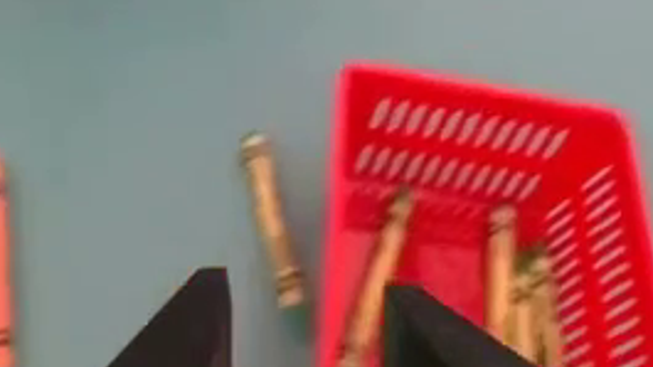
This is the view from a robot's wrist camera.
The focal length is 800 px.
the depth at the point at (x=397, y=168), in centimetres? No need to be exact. That's 33 cm.
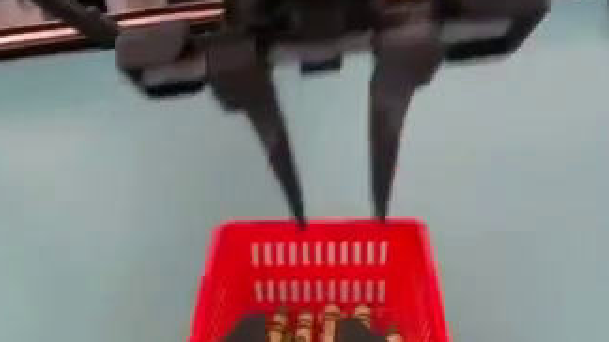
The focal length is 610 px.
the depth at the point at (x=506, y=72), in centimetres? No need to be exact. That's 59 cm.
